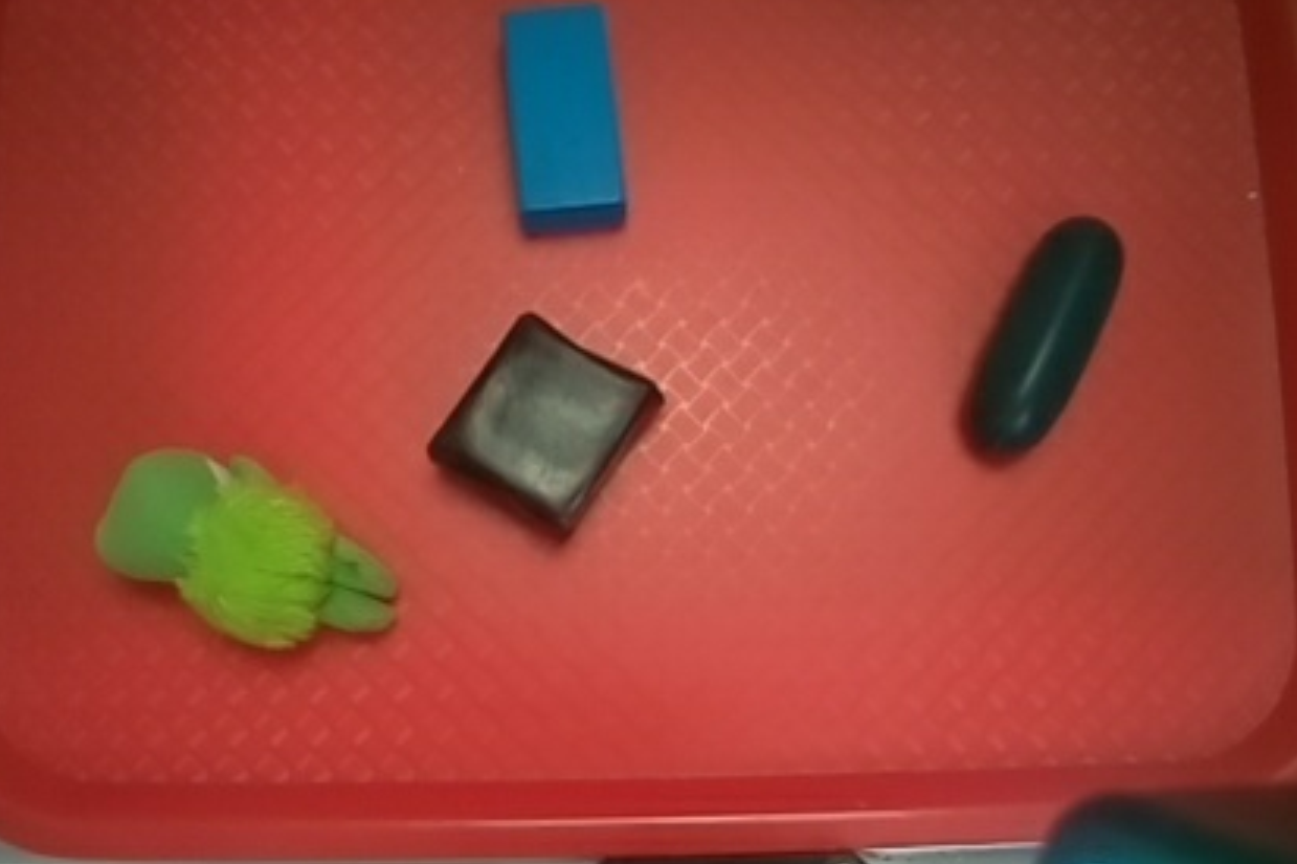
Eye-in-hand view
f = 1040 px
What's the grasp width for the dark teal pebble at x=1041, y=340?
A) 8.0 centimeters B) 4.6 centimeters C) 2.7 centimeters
C
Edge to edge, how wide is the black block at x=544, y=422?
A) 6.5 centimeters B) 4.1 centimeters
B
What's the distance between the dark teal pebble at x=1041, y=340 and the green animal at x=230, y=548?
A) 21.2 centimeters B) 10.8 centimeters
A
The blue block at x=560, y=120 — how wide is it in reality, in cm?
3.0 centimeters
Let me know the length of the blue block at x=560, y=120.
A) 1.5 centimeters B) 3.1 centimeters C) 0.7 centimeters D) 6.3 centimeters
D
